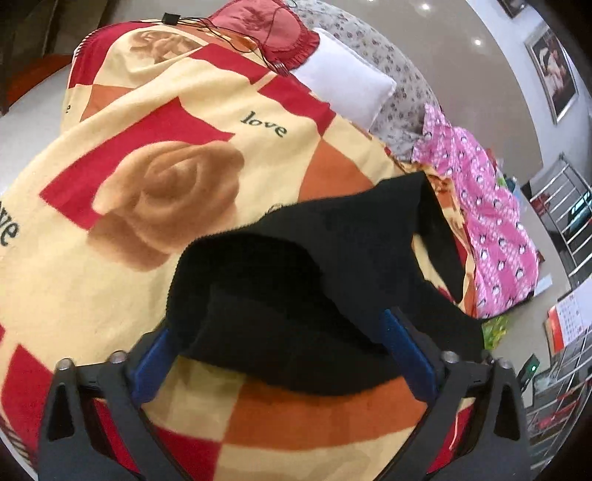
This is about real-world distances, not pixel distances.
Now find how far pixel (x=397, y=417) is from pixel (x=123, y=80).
About 0.594 m apart.
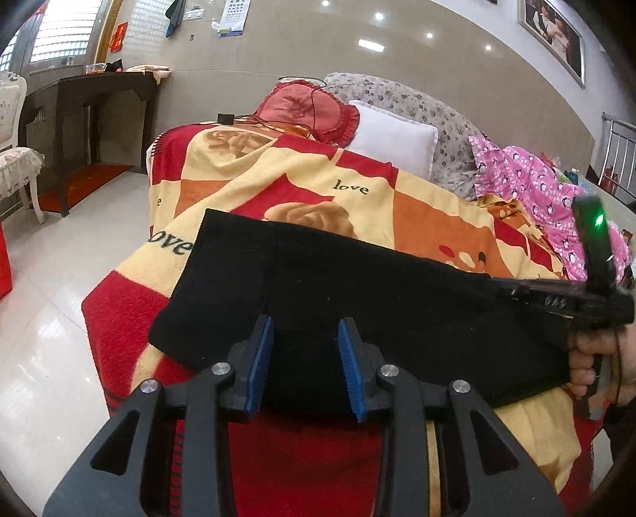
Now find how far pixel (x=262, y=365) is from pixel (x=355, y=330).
About 0.045 m apart.
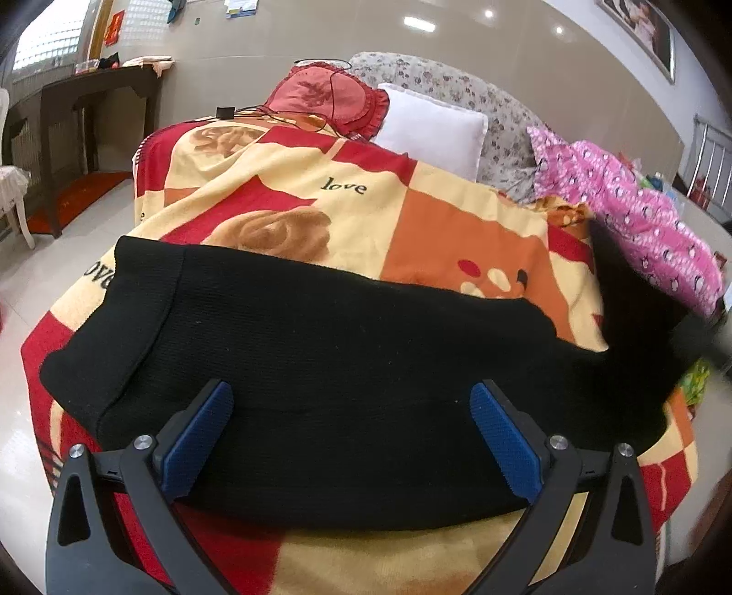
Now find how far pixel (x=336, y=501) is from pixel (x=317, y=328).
About 0.081 m apart.
